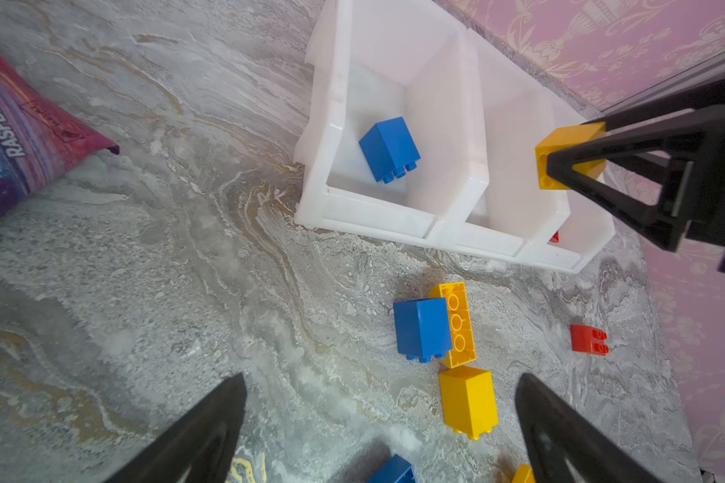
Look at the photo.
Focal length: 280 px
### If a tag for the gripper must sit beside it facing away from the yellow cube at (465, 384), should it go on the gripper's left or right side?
Left

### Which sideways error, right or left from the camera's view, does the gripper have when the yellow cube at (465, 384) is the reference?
Left

